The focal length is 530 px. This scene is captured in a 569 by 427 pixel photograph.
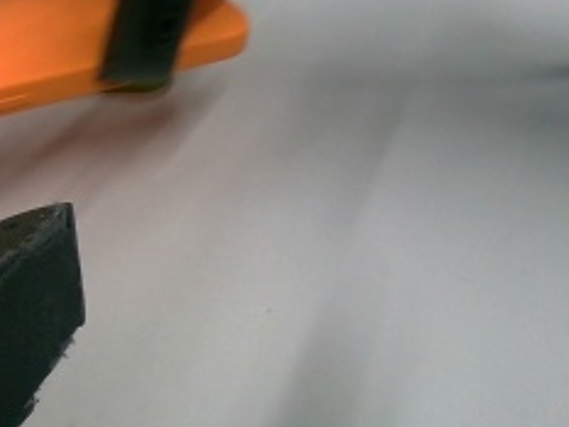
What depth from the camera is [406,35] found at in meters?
0.32

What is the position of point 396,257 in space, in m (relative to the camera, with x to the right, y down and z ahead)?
(0.046, 0.018, 0.218)

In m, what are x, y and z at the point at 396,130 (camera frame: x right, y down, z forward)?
(0.057, -0.042, 0.268)

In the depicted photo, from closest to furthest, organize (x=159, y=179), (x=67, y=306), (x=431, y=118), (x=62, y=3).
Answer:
(x=67, y=306) → (x=62, y=3) → (x=159, y=179) → (x=431, y=118)

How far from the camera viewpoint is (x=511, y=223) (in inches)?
9.36

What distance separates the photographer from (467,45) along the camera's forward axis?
0.33 metres

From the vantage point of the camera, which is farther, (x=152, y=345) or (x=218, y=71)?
(x=218, y=71)

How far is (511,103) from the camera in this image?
0.29 meters

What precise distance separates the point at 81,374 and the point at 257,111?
0.481 ft

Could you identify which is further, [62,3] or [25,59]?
[62,3]

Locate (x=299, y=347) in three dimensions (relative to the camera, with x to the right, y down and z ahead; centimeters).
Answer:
(0.5, 4.7, 18.9)

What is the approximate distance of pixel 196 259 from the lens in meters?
0.21

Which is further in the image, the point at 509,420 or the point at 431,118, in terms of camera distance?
the point at 431,118

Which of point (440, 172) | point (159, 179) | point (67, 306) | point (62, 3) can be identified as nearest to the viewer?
point (67, 306)

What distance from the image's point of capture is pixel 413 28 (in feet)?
1.08

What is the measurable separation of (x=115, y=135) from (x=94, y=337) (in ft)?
0.33

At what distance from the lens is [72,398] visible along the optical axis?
16.9 cm

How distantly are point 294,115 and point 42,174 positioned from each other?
119 millimetres

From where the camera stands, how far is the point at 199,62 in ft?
0.64

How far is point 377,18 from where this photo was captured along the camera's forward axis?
33.2cm

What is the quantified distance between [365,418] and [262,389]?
0.114 ft

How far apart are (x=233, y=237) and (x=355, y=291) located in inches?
2.07

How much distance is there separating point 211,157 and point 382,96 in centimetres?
10.3
